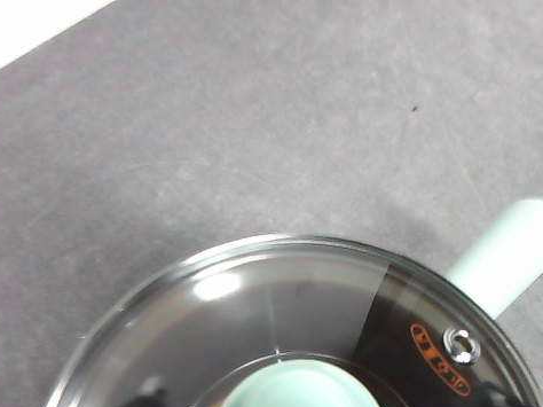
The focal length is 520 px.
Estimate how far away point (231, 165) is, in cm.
39.4
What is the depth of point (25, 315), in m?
0.330
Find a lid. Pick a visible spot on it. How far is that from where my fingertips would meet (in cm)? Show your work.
Where the fingertips would meet: at (326, 400), depth: about 12.3 cm
Lid: at (320, 364), depth: about 13.8 cm
Ahead = object depth - fingertip depth = 13.8 - 12.3 = 1.5 cm
Right of the fingertips: about -0.2 cm
Down from the fingertips: about -0.6 cm
Distance = sqrt(ahead^2 + right^2 + down^2) = sqrt(1.5^2 + (-0.2)^2 + (-0.6)^2) = 1.6 cm
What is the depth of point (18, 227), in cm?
36.1
